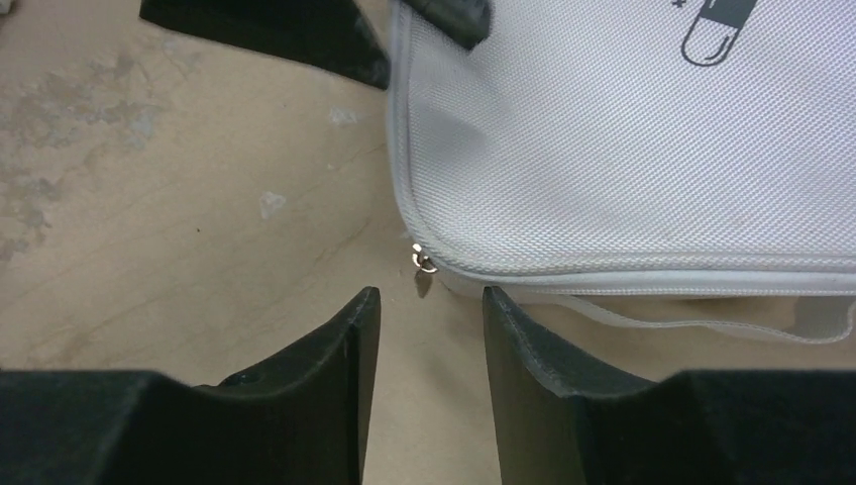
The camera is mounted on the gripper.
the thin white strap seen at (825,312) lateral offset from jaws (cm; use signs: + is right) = +20
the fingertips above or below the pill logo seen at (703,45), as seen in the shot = below
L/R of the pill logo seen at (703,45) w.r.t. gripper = right
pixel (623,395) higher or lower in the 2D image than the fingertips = lower
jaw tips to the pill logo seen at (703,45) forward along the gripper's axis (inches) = 3
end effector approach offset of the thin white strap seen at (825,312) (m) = 0.03
